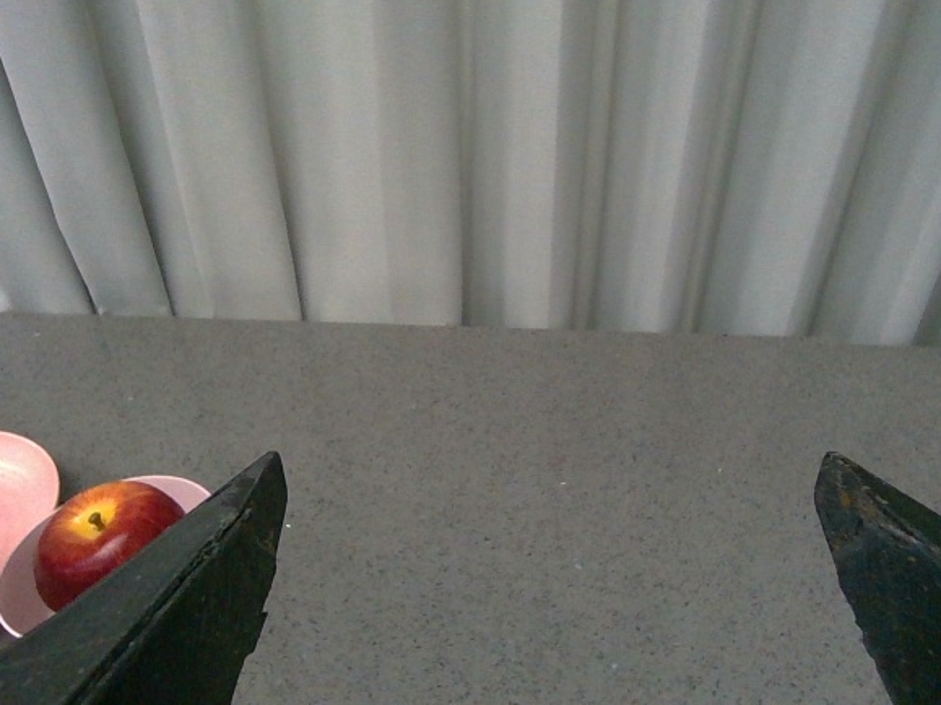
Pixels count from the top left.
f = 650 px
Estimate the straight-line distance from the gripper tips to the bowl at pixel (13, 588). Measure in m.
approx. 0.41 m
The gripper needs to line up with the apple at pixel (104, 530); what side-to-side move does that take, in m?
left 0.21 m
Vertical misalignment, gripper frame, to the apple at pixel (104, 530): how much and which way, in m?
down 0.20 m
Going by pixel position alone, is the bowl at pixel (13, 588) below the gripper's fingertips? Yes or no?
yes
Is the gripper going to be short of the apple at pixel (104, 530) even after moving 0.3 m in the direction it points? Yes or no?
no
